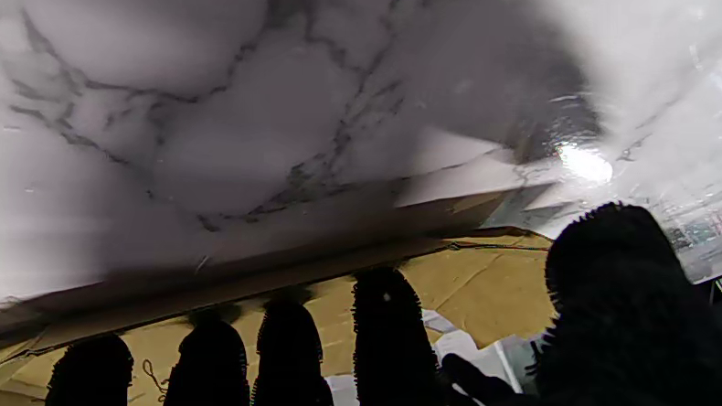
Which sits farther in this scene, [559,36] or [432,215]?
[432,215]

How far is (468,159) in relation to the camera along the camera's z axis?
120 millimetres

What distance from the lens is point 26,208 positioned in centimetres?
7.9

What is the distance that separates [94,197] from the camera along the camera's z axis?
0.082 metres

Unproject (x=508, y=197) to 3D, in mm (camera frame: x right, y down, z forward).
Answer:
(42, -2, 155)

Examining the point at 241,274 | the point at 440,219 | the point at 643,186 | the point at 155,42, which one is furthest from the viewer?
the point at 643,186

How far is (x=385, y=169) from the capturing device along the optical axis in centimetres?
11.0

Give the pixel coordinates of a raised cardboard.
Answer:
(474, 278)

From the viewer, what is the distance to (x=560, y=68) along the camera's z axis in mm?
96

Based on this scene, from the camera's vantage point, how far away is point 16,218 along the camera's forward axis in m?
0.080

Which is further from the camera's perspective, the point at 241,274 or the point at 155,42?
the point at 241,274

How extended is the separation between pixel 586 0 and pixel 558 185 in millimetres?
89

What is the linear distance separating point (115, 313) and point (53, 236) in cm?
3.3

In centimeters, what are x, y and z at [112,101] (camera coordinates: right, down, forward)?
(-3.4, -1.4, 6.3)

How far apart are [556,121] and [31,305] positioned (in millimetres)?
130

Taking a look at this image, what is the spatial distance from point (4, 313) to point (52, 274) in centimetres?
2.2

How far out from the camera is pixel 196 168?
0.280 ft

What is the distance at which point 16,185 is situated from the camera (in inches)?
2.84
